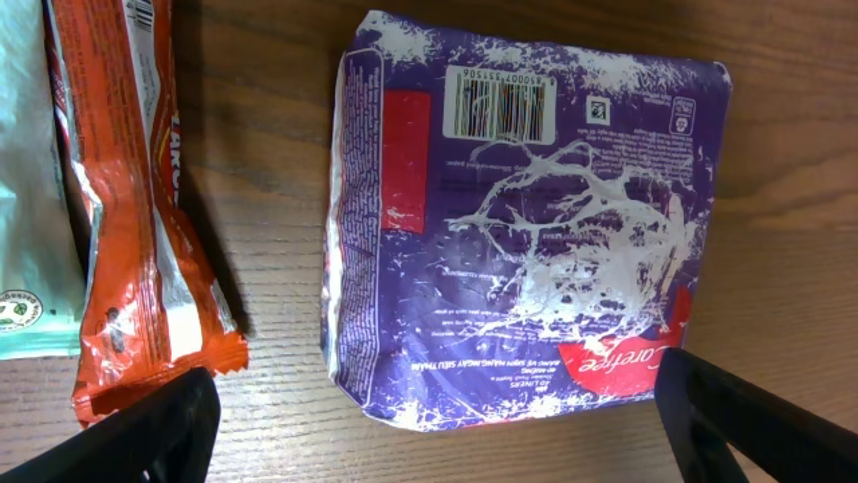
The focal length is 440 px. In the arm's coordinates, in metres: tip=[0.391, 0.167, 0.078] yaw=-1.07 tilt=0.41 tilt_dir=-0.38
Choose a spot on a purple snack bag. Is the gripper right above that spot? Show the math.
Purple snack bag: at (526, 152)
Where the gripper would land: (388, 340)
Error right in the picture ≈ 0.037 m
Error up in the picture ≈ 0.054 m
Picture right, in the arm's axes = (cos(yaw), sin(yaw)) = (cos(-1.07), sin(-1.07)) = (0.480, -0.877)
Picture up, in the arm's axes = (-sin(yaw), cos(yaw)) = (0.877, 0.480)
Move = error right * picture right + error up * picture up = 0.037 * (0.480, -0.877) + 0.054 * (0.877, 0.480) = (0.065, -0.007) m
Goal = tip + move = (0.391, 0.167) + (0.065, -0.007) = (0.456, 0.160) m
Distance to move = sqrt(0.065^2 + (-0.007)^2) = 0.065 m
Lined up (within 0.02 m)? 0.065 >= 0.02, so no
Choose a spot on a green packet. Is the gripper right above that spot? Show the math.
Green packet: at (43, 287)
Where the gripper would land: (388, 340)
Error right in the picture ≈ -0.091 m
Error up in the picture ≈ 0.017 m
Picture right, in the arm's axes = (cos(yaw), sin(yaw)) = (cos(-1.07), sin(-1.07)) = (0.480, -0.877)
Picture up, in the arm's axes = (-sin(yaw), cos(yaw)) = (0.877, 0.480)
Move = error right * picture right + error up * picture up = -0.091 * (0.480, -0.877) + 0.017 * (0.877, 0.480) = (-0.029, 0.088) m
Goal = tip + move = (0.391, 0.167) + (-0.029, 0.088) = (0.362, 0.255) m
Distance to move = sqrt((-0.029)^2 + 0.088^2) = 0.093 m
Lined up (within 0.02 m)? 0.093 >= 0.02, so no
